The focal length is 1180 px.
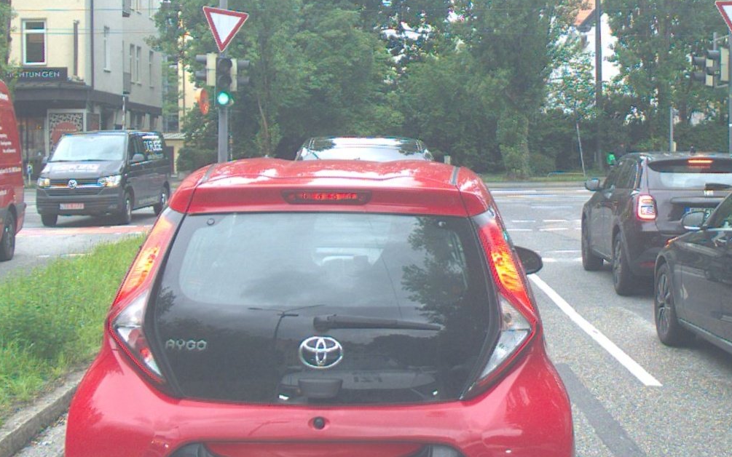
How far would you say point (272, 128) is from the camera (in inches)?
2101

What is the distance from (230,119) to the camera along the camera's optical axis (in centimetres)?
5829

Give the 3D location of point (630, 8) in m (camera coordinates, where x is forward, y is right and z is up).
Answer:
(58.70, 13.41, 10.63)

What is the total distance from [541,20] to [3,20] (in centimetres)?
2446

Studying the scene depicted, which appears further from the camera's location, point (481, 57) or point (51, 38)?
point (51, 38)

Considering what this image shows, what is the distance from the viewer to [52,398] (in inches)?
268

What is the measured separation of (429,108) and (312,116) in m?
5.98

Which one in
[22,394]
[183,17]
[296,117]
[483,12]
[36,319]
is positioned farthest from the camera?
[296,117]

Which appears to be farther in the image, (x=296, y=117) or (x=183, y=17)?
(x=296, y=117)

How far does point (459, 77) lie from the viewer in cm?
5857

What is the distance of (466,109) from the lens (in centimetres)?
5834

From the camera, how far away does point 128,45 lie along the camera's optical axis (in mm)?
71636

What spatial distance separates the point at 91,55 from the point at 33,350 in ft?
179

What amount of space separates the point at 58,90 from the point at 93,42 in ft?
11.3

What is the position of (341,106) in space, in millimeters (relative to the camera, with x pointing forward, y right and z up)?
(58036, -1213, 5747)

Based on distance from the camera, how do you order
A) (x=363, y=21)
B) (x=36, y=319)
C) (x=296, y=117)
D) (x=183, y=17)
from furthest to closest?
(x=363, y=21) → (x=296, y=117) → (x=183, y=17) → (x=36, y=319)

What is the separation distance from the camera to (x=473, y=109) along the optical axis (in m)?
58.4

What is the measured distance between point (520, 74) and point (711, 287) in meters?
45.0

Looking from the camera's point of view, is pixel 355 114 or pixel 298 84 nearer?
pixel 298 84

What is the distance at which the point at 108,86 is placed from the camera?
6341 cm

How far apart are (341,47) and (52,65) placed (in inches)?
571

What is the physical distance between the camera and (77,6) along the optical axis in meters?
59.1

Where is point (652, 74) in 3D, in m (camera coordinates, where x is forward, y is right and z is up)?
(59.88, 14.82, 7.58)
